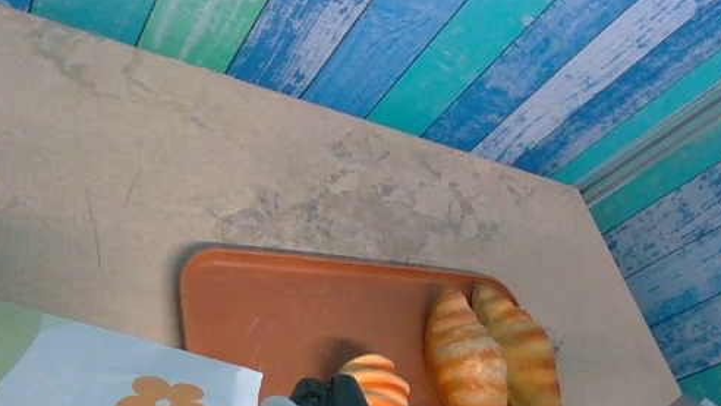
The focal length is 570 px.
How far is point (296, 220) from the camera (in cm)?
51.7
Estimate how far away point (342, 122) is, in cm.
64.3
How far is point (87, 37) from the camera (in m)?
0.50
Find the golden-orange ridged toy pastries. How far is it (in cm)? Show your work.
Position in the image: (466, 362)
Edge pixels: (437, 391), (501, 356)
Size in the image = sqrt((501 - 437)^2 + (391 - 356)^2) = 73 px
Actual size ≈ 6.2 cm
Distance from the camera = focal length * actual size / size in the image = 570 * 6.2 / 73 = 48.4 cm
